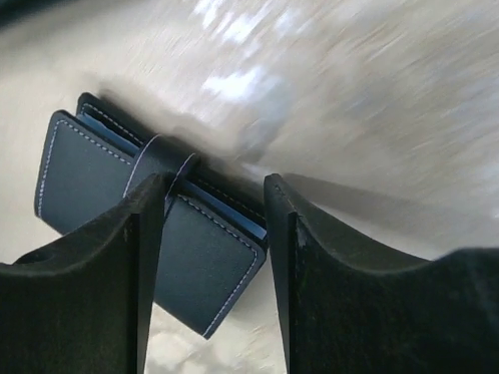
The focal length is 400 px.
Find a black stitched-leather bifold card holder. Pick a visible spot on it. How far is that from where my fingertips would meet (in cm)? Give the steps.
Where the fingertips would meet: pixel (214, 180), depth ≈ 15.0 cm
Black stitched-leather bifold card holder: pixel (100, 152), depth ≈ 17.3 cm
Forward = object depth - fingertip depth = 17.3 - 15.0 = 2.3 cm
Right of the fingertips ≈ -5.0 cm
Down from the fingertips ≈ -1.0 cm
Straight-line distance = √(forward² + right² + down²) = √(2.3² + (-5.0)² + (-1.0)²) = 5.6 cm
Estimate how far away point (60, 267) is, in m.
0.060
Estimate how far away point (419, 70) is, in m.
0.114
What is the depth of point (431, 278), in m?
0.041
